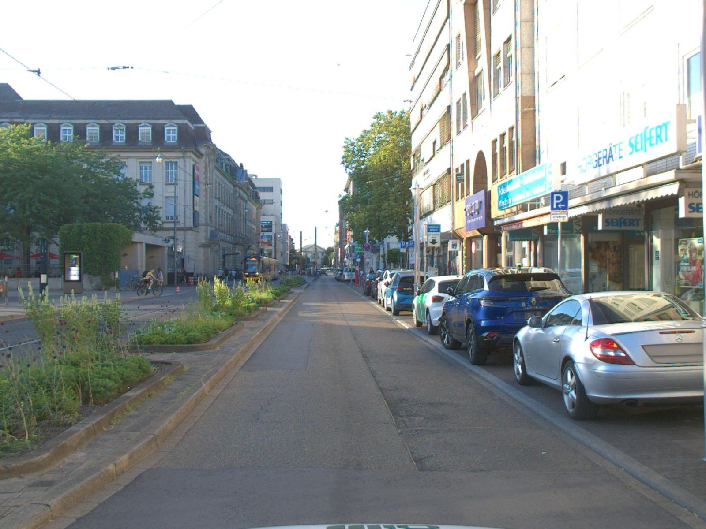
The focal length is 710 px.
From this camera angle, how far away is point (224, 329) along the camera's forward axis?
16557 mm

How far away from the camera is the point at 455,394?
9357mm

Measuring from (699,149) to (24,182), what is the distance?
5566cm

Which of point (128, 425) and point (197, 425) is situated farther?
point (197, 425)

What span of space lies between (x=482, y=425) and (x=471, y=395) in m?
1.90

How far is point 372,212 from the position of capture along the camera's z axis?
70132 mm

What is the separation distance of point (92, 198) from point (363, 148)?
91.5ft

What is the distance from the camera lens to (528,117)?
83.6ft

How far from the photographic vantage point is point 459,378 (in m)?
11.0

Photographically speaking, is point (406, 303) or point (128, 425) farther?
point (406, 303)

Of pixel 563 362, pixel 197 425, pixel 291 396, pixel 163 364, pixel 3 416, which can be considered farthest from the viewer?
pixel 163 364

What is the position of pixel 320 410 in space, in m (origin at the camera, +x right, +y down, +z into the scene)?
(-0.37, 1.61, 8.21)

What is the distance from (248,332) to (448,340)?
5.17 metres

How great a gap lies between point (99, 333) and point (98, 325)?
1.70ft

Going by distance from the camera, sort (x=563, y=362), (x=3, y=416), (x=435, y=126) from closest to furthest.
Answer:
1. (x=3, y=416)
2. (x=563, y=362)
3. (x=435, y=126)

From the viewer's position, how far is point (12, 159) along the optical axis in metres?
65.1

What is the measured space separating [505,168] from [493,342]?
58.7ft

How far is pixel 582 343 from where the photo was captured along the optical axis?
24.7 ft

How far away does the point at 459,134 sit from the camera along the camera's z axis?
37.8 metres

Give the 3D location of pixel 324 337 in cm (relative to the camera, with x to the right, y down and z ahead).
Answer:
(-70, 174, 1783)

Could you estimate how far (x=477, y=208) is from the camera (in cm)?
3089

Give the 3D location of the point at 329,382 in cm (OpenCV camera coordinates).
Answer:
(-34, 163, 1032)

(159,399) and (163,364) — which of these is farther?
(163,364)
